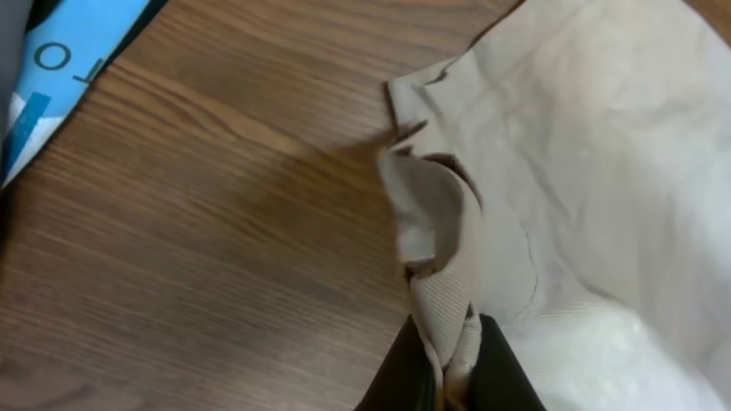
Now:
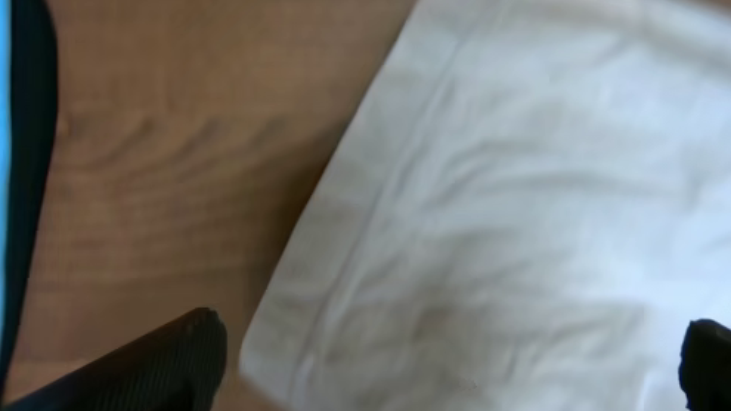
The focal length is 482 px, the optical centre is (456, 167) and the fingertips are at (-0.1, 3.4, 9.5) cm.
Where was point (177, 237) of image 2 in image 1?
[313, 24]
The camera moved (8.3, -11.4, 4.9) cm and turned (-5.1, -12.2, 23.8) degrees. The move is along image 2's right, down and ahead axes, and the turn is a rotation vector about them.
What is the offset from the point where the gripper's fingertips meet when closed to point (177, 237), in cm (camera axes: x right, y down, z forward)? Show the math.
Same point in image 1: (313, 24)
Lens distortion: small
Corrected for the turn = (313, 24) rotated by (5.1, 12.2, -23.8) degrees = (362, 34)
Disparity in y = 34 - 237 = -203 px
Pixels from centre = 34 - 167 = -133 px
Depth = (focal length * move down - pixels from centre * move ahead) / disparity = (482 * (-11.4) - (-133) * 4.9) / (-203) = (-5494.8 - (-651.7)) / (-203) = -4843.1 / (-203) = 23.9 cm
Right of the camera = (x - centre x) * depth / focal length = (177 - 456) * 23.9 / 482 = -13.8 cm
Down from the camera = (y - centre y) * depth / focal length = (237 - 167) * 23.9 / 482 = 3.5 cm
Offset = (right, down, depth) - fingertips = (-13.8, 3.5, 23.9) - (-0.1, 3.4, 9.5) = (-13.7, 0.1, 14.4) cm
Between the fingers? no
